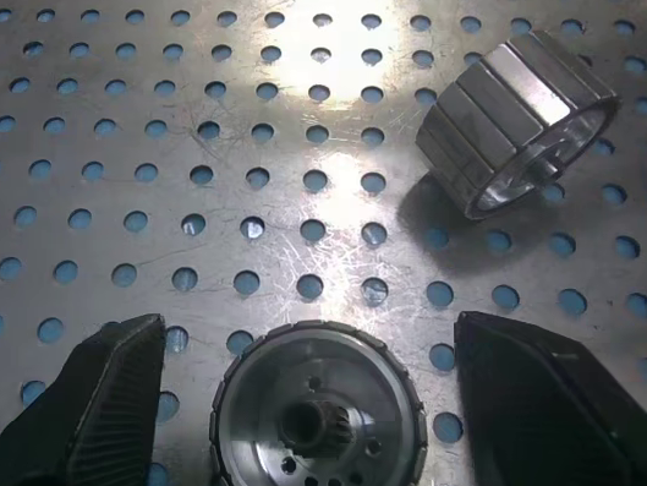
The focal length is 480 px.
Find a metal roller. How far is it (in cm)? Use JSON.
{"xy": [504, 131], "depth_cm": 10.2}
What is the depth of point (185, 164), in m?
0.137
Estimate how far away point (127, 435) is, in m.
0.079
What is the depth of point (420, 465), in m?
0.084
